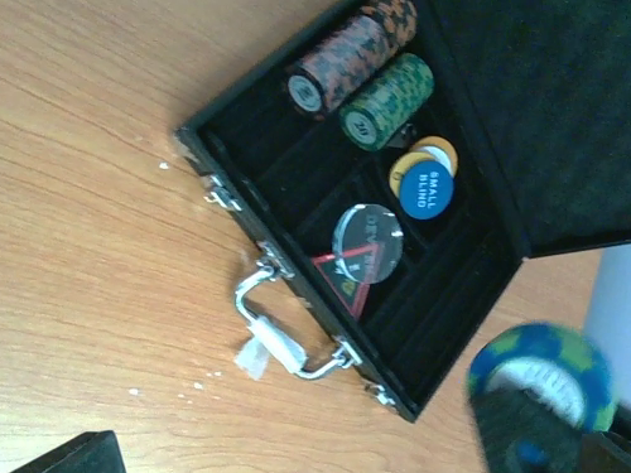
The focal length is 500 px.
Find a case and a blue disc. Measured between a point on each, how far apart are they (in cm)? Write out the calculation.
Case: pixel (592, 102), depth ≈ 37.7 cm
Blue disc: pixel (427, 188), depth ≈ 40.8 cm
Offset in the image plane ≈ 13.7 cm
Depth offset = 40.8 - 37.7 = 3.1 cm
Total distance = sqrt(offset in the image plane^2 + depth offset^2) = sqrt(13.7^2 + 3.1^2) = 14.0 cm
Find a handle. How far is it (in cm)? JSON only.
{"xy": [278, 342], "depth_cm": 35.0}
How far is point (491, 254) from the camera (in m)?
0.481
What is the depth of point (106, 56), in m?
0.274
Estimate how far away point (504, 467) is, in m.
0.144
